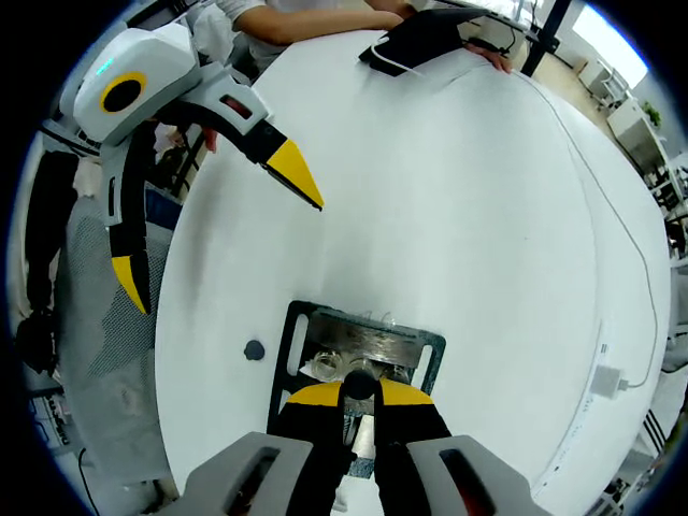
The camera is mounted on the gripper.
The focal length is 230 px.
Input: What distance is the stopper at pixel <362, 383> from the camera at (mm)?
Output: 117 mm
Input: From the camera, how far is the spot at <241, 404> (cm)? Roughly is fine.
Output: 18 cm
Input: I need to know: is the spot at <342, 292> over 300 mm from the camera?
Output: no
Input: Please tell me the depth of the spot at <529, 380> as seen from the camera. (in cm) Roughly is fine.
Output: 17 cm
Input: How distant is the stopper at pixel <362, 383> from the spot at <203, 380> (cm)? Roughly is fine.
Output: 19 cm
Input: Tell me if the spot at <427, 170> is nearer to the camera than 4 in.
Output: no
